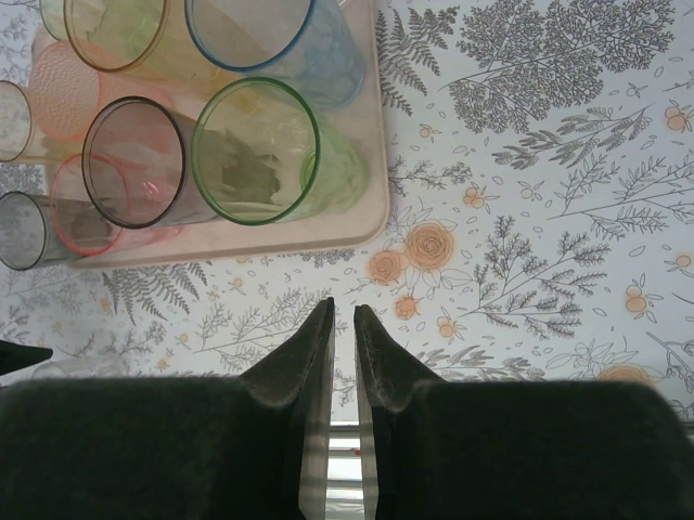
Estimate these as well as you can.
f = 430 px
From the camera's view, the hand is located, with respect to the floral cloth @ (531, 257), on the left.
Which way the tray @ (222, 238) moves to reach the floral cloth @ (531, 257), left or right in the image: right.
